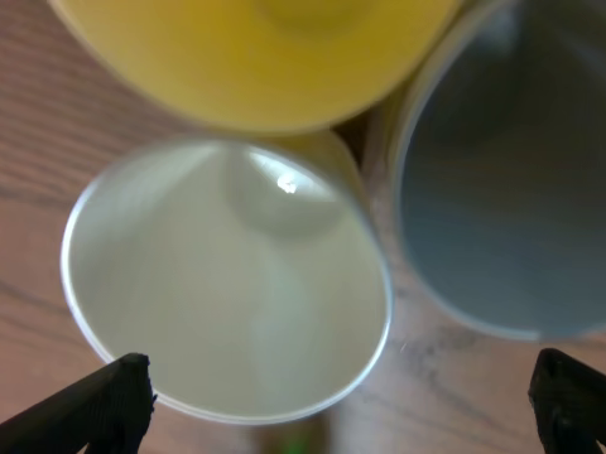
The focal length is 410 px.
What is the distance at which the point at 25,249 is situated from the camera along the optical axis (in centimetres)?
20.4

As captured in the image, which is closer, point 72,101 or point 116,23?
point 116,23

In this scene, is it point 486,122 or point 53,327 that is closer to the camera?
point 486,122

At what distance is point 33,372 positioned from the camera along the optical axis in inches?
9.55

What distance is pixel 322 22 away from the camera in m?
0.141

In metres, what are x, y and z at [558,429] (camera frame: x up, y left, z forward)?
(-0.039, -0.049, 0.074)

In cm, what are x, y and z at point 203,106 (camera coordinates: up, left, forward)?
(2.3, 1.9, 7.9)

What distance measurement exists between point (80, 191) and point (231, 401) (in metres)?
0.122

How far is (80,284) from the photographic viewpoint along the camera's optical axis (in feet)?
0.334

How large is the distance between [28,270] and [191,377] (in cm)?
13.9

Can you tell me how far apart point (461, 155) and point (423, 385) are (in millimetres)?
124

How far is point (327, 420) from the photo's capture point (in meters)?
0.230

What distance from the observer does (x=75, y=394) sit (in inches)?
3.07

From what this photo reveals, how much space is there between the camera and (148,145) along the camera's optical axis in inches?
6.78

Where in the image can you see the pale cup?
(229, 303)

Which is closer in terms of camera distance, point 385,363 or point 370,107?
point 370,107

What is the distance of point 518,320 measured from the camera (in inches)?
3.52

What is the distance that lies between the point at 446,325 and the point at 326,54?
0.435 ft
